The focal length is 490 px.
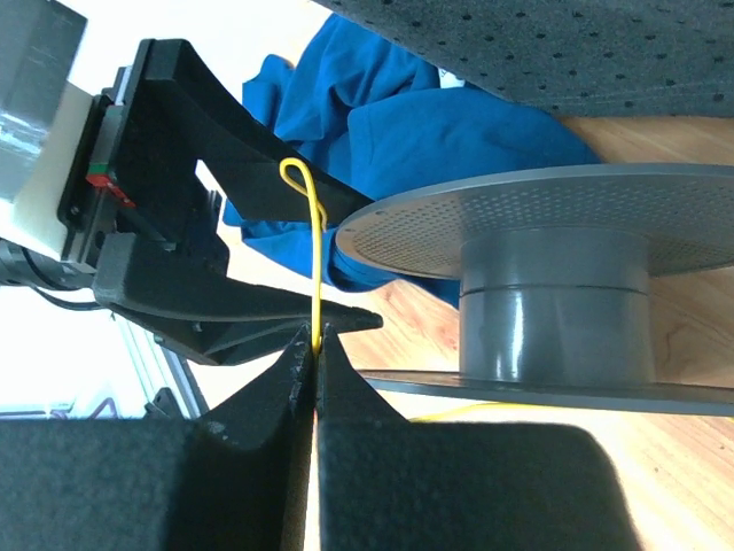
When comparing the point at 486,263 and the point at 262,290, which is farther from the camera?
the point at 486,263

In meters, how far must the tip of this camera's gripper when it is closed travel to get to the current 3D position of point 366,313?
0.069

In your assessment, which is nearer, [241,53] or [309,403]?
[309,403]

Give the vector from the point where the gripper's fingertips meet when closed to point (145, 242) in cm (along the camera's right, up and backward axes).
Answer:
(-5.4, 2.9, -0.1)

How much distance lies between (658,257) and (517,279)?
0.072 meters

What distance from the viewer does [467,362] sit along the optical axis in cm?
21.6

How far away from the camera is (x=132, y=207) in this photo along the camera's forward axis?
0.548 ft

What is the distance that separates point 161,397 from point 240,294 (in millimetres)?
507

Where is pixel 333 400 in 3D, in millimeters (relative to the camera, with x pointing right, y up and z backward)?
(-6, -22, -88)

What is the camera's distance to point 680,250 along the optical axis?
0.694 feet

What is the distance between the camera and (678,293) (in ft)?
0.949

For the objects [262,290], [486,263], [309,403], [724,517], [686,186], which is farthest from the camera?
[724,517]

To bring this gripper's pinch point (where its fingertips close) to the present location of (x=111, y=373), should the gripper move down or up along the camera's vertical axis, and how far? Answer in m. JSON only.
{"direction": "down", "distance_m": 0.132}

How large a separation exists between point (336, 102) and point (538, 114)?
19.5cm

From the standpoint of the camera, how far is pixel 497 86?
29.1cm

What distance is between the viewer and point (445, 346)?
0.379 m

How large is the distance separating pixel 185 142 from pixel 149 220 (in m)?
0.040

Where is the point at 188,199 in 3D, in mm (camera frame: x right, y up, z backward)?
(-74, 32, -201)

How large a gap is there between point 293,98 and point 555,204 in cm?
37.7

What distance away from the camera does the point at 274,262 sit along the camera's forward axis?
50.5 centimetres

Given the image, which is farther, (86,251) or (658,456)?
(658,456)

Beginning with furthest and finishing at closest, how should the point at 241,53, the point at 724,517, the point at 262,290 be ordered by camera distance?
the point at 241,53
the point at 724,517
the point at 262,290

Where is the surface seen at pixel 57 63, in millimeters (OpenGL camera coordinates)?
(-70, 48, -106)

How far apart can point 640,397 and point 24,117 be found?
164 mm

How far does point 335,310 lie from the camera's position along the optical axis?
20.8cm

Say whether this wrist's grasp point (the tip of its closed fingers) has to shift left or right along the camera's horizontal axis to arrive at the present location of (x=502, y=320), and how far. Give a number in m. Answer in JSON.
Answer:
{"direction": "right", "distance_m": 0.069}

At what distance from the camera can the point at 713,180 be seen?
0.144 meters
